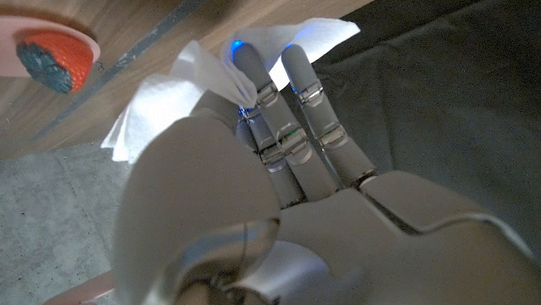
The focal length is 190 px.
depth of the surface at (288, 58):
11.7 centimeters.
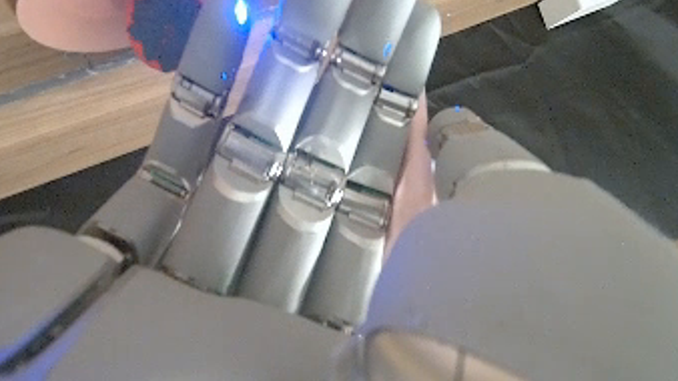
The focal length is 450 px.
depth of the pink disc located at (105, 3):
22.4 centimeters.
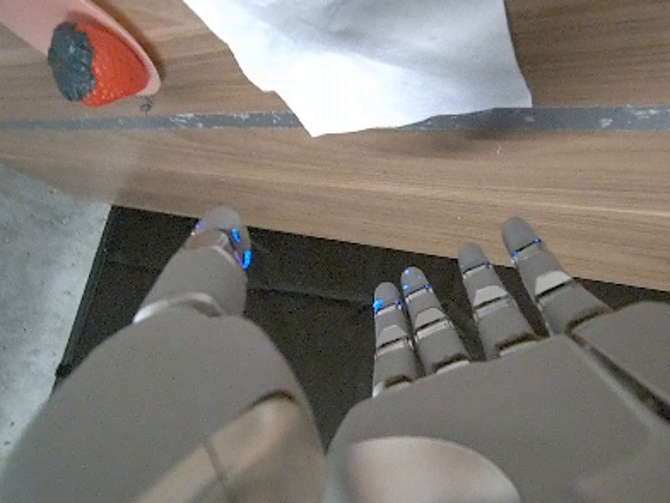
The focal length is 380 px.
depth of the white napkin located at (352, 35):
17.6 centimeters.
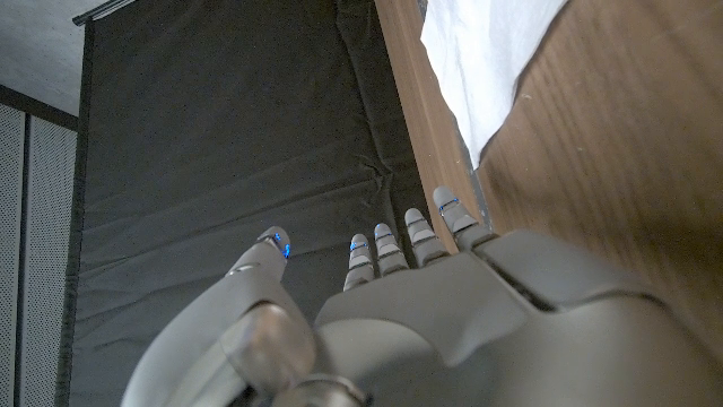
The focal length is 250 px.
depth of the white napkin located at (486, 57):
15.6 centimeters.
